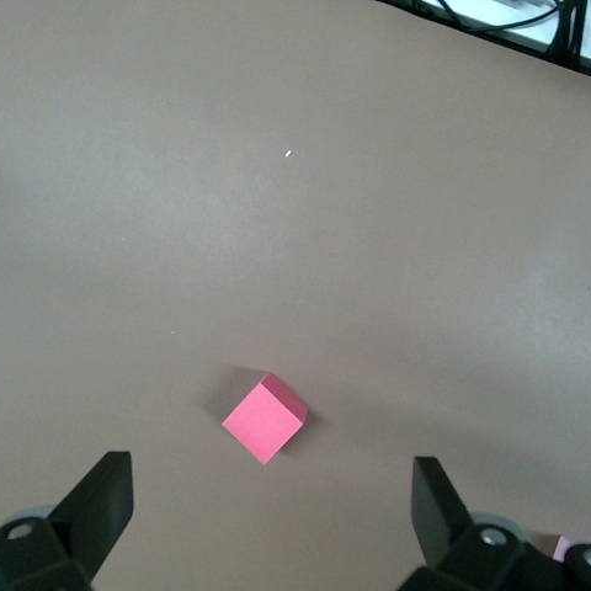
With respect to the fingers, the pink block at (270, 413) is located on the left.
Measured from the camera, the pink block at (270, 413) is 47.8 cm away.
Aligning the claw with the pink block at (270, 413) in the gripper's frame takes 2.3 cm to the left and 7.7 cm down.
